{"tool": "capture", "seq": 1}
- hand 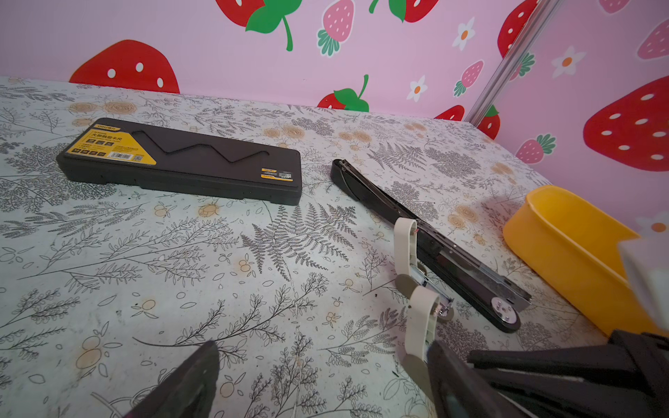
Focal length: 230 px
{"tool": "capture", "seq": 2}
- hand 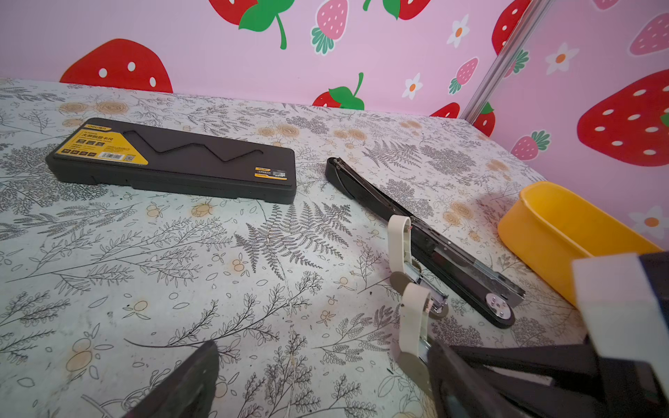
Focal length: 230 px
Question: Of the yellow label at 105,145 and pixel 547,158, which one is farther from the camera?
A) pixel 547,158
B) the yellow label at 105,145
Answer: A

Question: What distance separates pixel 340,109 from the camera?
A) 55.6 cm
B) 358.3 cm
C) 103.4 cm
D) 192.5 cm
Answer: A

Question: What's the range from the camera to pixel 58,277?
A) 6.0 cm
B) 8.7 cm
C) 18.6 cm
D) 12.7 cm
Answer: C

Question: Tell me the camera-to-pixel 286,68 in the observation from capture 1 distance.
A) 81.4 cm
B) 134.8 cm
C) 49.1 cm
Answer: C

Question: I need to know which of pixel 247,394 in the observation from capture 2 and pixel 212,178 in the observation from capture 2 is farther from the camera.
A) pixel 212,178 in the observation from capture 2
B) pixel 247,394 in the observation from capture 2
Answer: A

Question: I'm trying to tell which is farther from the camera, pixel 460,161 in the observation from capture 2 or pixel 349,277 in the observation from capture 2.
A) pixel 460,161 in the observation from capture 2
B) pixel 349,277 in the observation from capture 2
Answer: A

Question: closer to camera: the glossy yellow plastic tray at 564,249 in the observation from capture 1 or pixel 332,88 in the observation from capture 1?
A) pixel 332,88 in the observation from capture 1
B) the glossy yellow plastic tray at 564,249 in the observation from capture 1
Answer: B

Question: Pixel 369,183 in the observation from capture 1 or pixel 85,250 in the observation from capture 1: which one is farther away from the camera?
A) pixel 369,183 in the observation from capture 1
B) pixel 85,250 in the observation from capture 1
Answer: A

